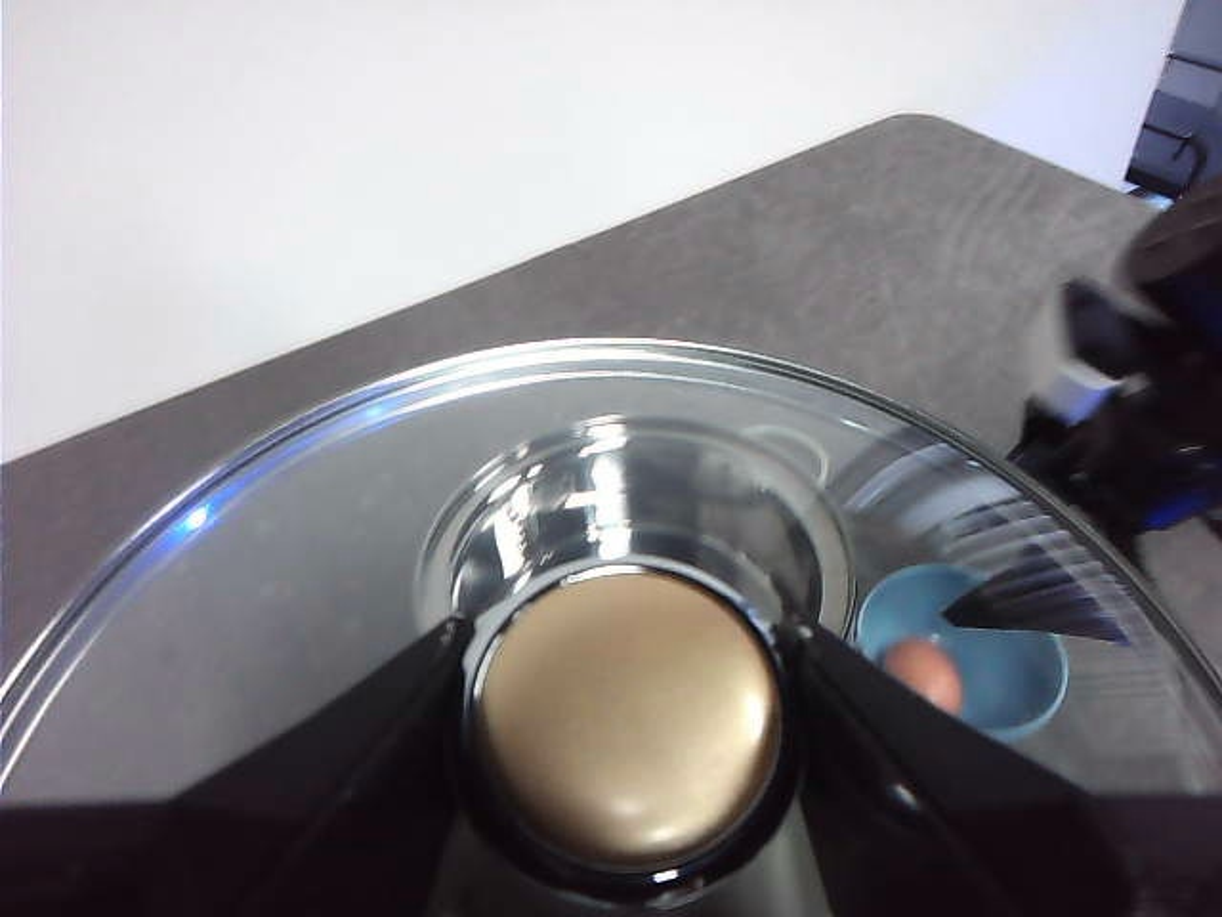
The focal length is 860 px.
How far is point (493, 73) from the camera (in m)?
0.81
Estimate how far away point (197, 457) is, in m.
0.76
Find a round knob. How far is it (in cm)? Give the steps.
Pixel: (631, 702)
Edges: (548, 593), (715, 842)
Size in pixels = √((715 − 548)² + (842 − 593)²) = 300 px
Real size ≈ 3.6 cm
Depth = focal length × real size ÷ size in pixels = 860 × 3.6 ÷ 300 = 10.3 cm
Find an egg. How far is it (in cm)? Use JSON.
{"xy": [913, 660], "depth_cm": 51.9}
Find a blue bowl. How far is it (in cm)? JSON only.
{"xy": [1012, 669], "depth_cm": 52.9}
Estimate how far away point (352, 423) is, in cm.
19.1
